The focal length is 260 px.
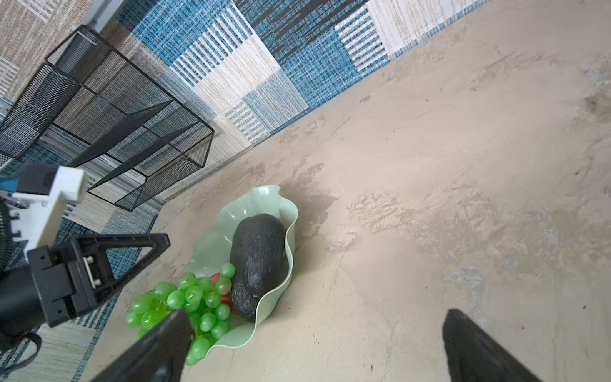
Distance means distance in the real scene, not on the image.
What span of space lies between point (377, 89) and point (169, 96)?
46.7 cm

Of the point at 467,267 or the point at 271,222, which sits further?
the point at 271,222

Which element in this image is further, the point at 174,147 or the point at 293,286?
the point at 174,147

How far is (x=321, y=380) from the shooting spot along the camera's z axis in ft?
0.912

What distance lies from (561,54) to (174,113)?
74.4cm

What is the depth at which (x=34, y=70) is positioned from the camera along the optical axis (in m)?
0.604

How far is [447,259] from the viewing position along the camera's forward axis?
0.260 meters

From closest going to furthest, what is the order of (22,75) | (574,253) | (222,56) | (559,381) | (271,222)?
(559,381), (574,253), (271,222), (222,56), (22,75)

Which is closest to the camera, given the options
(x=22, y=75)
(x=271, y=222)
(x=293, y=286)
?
(x=271, y=222)

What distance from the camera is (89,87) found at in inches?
24.59

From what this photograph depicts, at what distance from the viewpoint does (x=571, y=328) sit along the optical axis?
0.606ft

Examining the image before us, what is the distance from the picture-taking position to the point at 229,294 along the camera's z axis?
352mm

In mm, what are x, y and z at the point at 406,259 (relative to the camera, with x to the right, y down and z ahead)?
(113, 71, 287)

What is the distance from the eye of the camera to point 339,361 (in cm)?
27.6

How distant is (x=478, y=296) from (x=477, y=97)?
25.0 cm

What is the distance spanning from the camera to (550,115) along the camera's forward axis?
10.62 inches

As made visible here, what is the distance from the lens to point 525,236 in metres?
0.230

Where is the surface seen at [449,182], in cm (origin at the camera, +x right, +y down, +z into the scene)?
(17.3, -1.0, 30.2)

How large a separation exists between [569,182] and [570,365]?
145 mm

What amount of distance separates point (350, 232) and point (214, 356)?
0.851ft

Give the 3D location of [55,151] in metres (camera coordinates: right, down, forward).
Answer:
(-0.685, -0.103, 0.744)

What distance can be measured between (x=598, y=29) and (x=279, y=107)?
0.552 metres

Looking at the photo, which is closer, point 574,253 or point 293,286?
point 574,253
